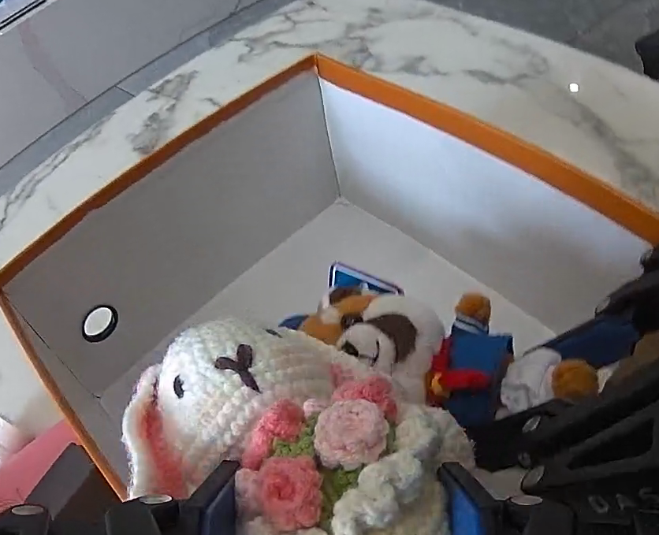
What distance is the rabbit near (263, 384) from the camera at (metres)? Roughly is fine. It's roughly 0.14 m from the lens.
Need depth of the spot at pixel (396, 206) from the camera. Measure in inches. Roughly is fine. It's roughly 14 in from the lens.
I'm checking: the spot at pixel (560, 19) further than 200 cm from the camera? No
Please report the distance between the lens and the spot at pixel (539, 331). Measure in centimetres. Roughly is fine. The spot at pixel (539, 331) sits about 31 cm away.
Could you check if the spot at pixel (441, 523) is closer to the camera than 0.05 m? No
